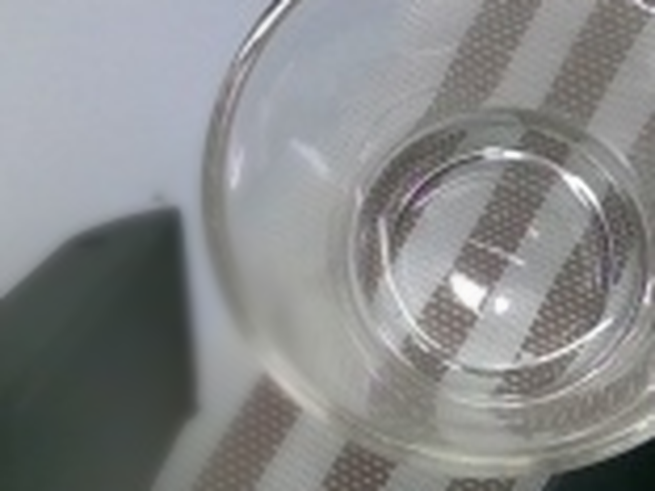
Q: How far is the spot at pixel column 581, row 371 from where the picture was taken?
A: 18.2 centimeters
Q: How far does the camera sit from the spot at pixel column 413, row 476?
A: 19.0 centimeters
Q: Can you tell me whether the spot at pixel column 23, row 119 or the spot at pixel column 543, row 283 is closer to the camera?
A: The spot at pixel column 543, row 283
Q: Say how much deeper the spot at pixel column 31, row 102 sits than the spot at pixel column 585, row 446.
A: 11.7 centimeters
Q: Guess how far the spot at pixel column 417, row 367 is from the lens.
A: 18.7 centimeters
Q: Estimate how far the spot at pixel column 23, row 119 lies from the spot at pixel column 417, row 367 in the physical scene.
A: 10.8 centimeters
